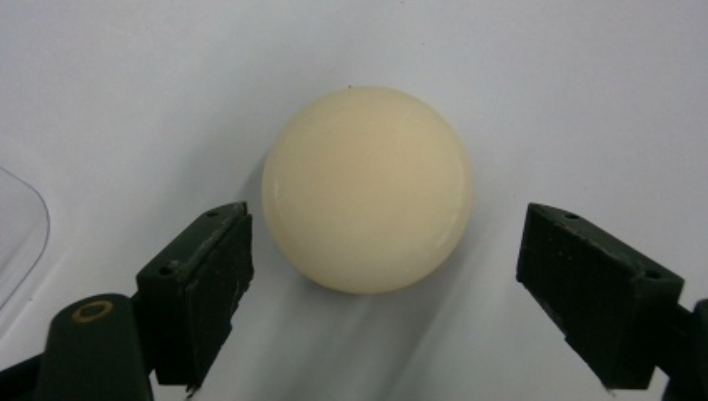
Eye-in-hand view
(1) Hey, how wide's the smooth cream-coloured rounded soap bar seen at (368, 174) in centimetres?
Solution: 6.6 centimeters
